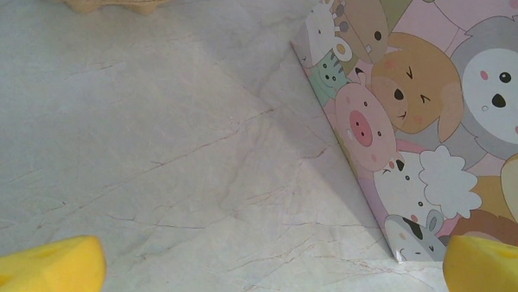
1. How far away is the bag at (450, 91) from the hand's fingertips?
approximately 14.3 centimetres
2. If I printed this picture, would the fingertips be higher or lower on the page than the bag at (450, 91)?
lower
